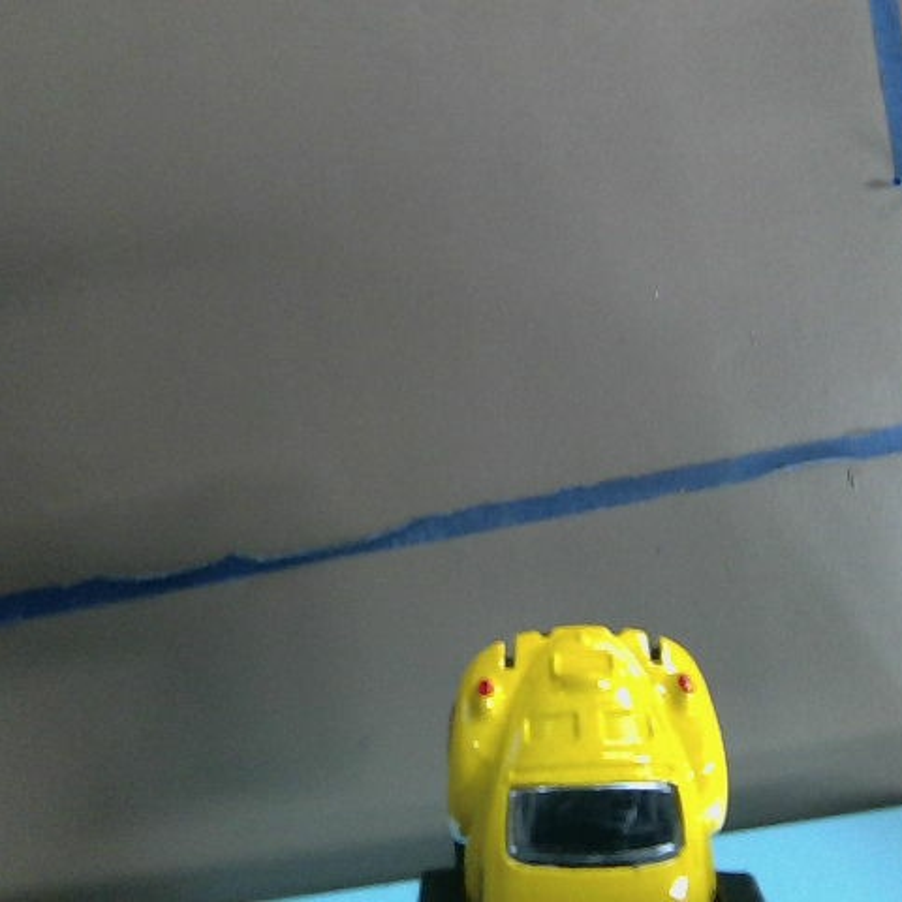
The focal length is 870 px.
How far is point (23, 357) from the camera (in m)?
0.289
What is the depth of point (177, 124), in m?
0.287
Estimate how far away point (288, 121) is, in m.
0.289
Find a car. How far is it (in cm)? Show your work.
Position in the image: (587, 784)
Edges: (450, 763), (726, 763)
Span in pixels = 726 - 450 = 276 px
Physical span ~ 4.6 cm
Depth = focal length * physical span / span in pixels = 870 * 4.6 / 276 = 14.5 cm
